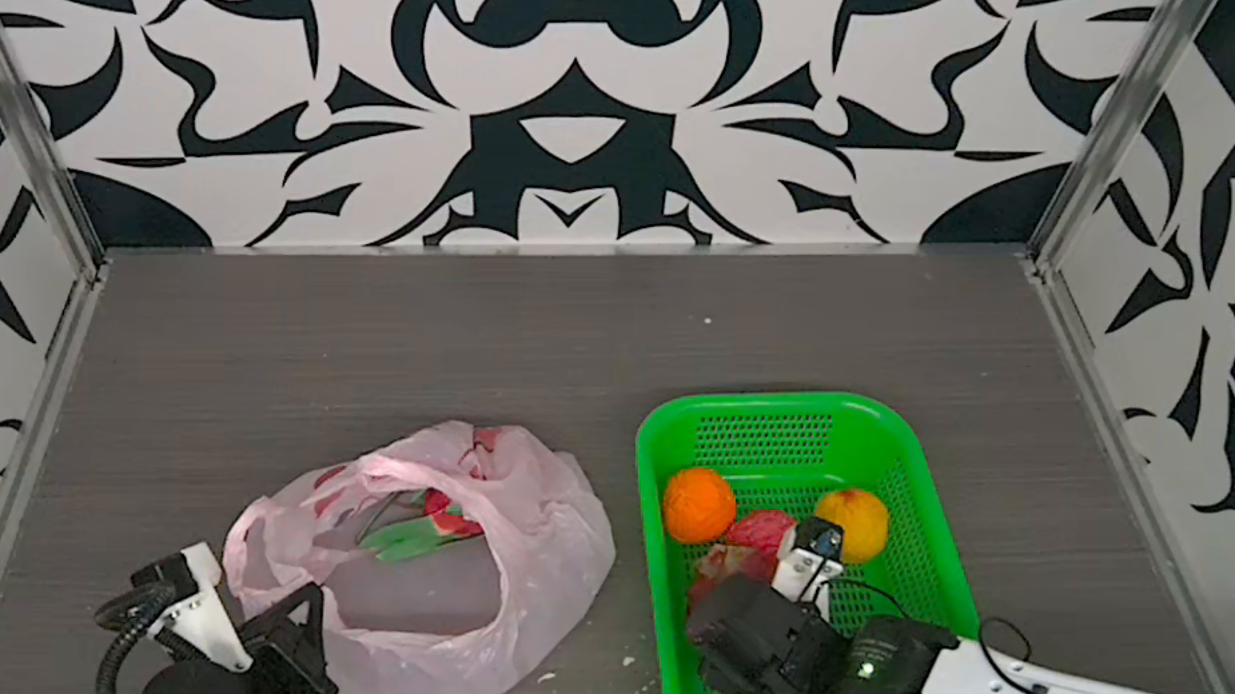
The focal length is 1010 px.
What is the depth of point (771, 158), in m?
1.197
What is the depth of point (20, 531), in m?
1.035
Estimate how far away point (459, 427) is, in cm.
94.0
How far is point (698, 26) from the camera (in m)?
1.061
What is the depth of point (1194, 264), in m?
1.024
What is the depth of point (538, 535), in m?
0.842
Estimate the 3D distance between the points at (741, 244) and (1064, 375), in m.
0.401
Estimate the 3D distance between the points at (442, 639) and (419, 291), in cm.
59.8
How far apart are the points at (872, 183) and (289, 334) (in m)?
0.731
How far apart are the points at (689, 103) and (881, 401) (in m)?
0.398
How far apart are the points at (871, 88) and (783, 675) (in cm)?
74.2
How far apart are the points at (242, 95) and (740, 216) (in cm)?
60.9
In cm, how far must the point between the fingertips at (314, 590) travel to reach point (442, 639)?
10.5
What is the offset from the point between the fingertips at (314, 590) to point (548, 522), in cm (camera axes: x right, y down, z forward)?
18.0, -3.6, 9.6
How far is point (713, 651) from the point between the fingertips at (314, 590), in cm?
30.5
